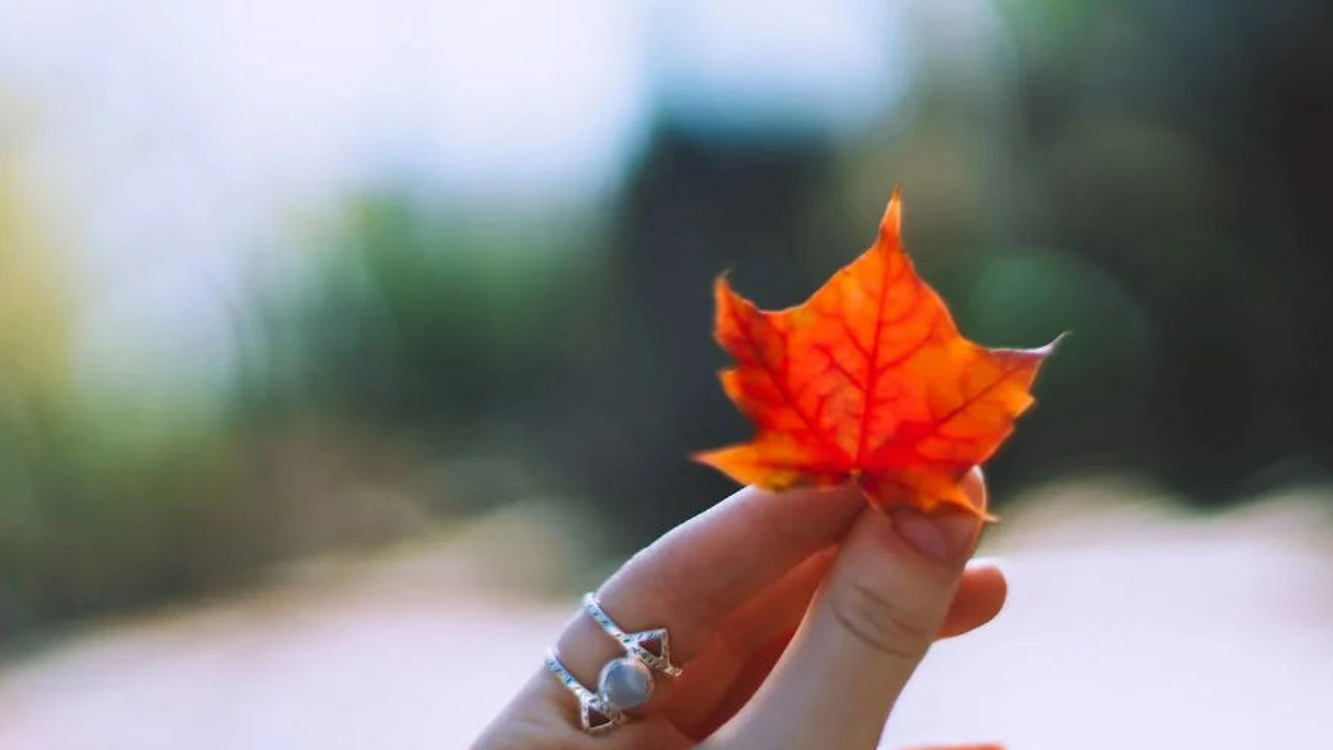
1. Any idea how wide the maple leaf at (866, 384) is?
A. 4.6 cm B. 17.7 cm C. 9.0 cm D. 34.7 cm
A. 4.6 cm
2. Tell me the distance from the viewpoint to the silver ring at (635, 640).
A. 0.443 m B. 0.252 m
B. 0.252 m
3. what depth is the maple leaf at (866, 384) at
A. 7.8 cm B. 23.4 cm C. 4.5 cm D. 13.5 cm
B. 23.4 cm
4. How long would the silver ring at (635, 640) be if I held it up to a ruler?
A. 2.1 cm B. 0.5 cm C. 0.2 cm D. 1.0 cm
A. 2.1 cm
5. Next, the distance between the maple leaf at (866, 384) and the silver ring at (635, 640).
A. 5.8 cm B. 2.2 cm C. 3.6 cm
A. 5.8 cm
